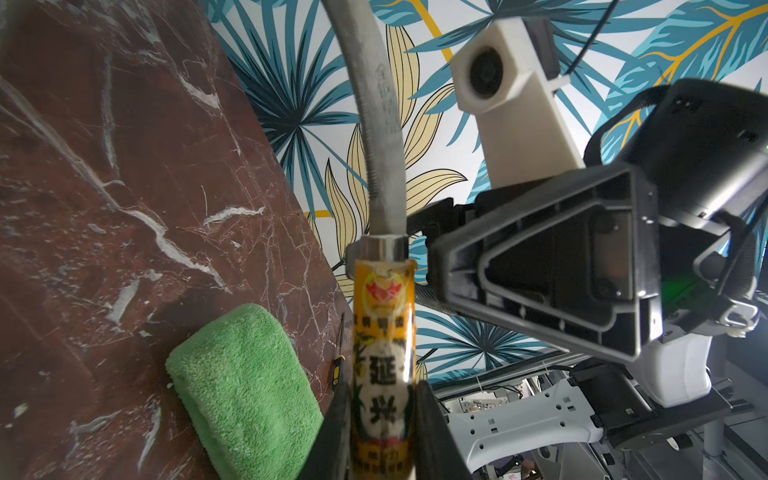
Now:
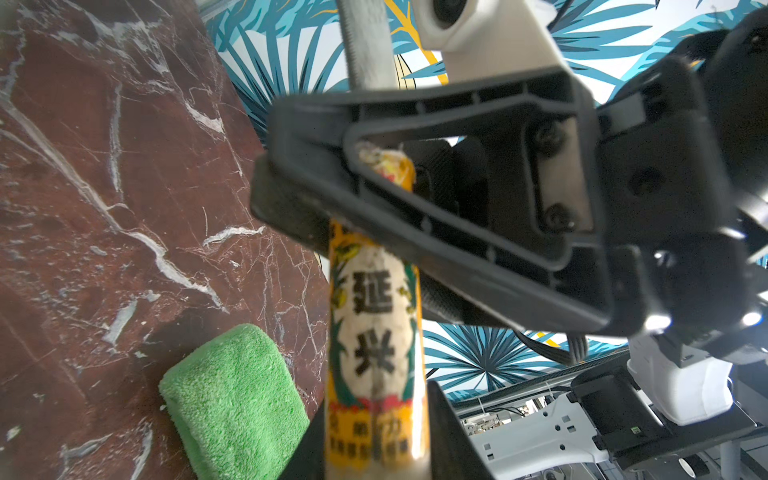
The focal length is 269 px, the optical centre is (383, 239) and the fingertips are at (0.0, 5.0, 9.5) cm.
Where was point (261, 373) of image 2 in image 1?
[266, 352]
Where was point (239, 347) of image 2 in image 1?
[244, 326]
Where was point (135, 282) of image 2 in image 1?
[135, 261]
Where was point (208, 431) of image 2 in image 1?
[216, 408]
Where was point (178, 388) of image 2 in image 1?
[185, 366]
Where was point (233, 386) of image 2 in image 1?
[239, 364]
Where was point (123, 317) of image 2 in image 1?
[126, 296]
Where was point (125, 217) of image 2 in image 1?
[122, 194]
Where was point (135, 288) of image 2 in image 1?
[136, 267]
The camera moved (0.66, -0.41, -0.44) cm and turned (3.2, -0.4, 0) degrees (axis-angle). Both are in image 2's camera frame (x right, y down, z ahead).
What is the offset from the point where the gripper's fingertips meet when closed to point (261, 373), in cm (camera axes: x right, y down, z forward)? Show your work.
Match in image 1: (266, 352)
Lens distortion: small
Without the rotation = (266, 352) rotated by (-3.2, 0.4, 0) degrees = (265, 370)
Parallax in x = 265 - 261 = 4 px, too small to triangulate
Depth: about 22.2 cm
Right of the camera: about -10.1 cm
Down from the camera: about 10.4 cm
Offset = (right, down, depth) - fingertips = (-10.1, 10.4, 22.2) - (0.0, 5.0, 9.5) = (-10.1, 5.4, 12.7) cm
Is that point where the fingertips would close? no
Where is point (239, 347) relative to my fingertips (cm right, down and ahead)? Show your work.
Match in image 1: (244, 326)
Lens distortion: small
Without the rotation = (244, 326) rotated by (-3.2, 0.4, 0) degrees = (244, 343)
Parallax in x = 244 - 239 = 5 px, too small to triangulate
Depth: about 22.2 cm
Right of the camera: about -11.8 cm
Down from the camera: about 8.3 cm
Offset = (right, down, depth) - fingertips = (-11.8, 8.3, 22.2) - (0.0, 5.0, 9.5) = (-11.8, 3.3, 12.7) cm
Is that point where the fingertips would close? no
